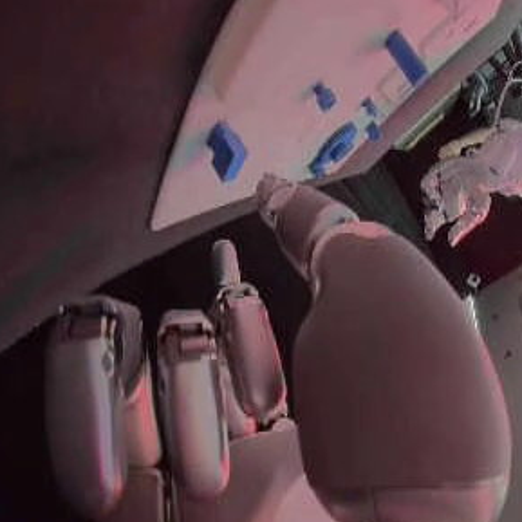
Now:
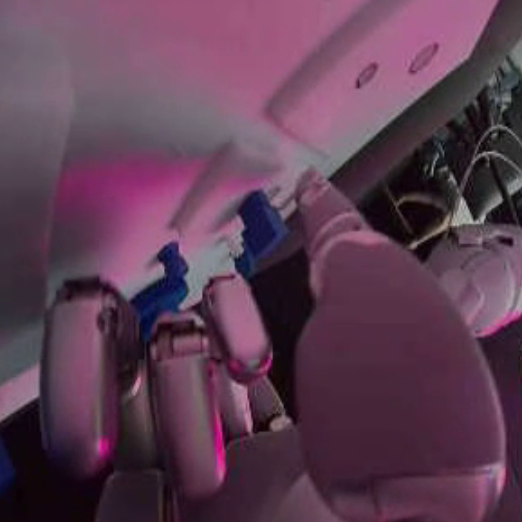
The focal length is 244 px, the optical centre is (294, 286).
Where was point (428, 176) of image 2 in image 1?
[475, 112]
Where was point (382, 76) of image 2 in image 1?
[456, 33]
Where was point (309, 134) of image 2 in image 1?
[429, 56]
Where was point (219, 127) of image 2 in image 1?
[411, 46]
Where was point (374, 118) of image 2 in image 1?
[448, 52]
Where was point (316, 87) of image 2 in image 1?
[438, 38]
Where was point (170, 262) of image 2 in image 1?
[370, 105]
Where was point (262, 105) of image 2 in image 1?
[421, 42]
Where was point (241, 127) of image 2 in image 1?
[414, 48]
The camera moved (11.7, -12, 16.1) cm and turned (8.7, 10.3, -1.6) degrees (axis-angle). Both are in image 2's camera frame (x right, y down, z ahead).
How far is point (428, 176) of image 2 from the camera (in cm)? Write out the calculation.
In image 1: (475, 112)
Lens distortion: too large to triangulate
Depth by eye ≈ 123.9 cm
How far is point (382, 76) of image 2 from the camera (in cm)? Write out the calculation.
In image 1: (456, 33)
Lens distortion: too large to triangulate
Depth by eye ≈ 10.7 cm
